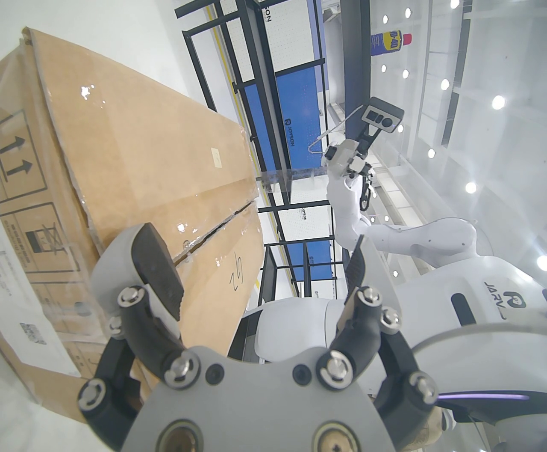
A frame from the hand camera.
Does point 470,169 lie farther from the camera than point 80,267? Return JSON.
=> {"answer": true}
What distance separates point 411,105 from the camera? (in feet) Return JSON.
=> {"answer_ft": 14.5}
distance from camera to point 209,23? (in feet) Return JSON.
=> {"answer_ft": 2.7}
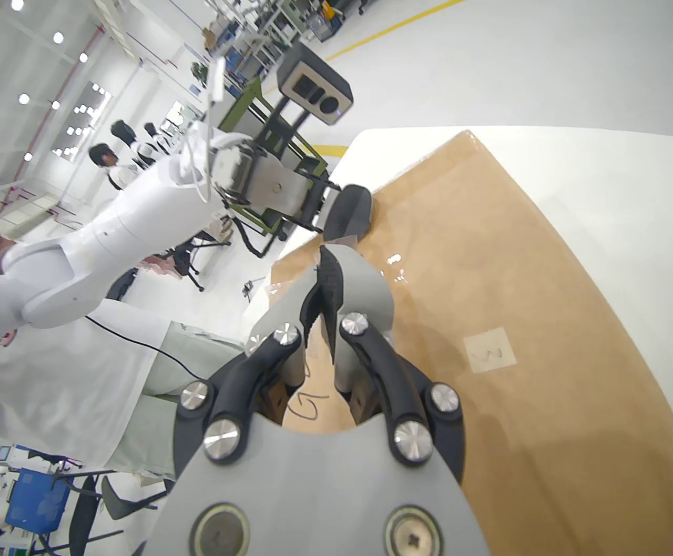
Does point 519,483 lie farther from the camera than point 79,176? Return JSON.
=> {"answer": false}
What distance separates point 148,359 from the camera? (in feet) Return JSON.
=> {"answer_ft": 2.0}
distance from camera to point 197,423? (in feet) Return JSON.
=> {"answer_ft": 0.2}
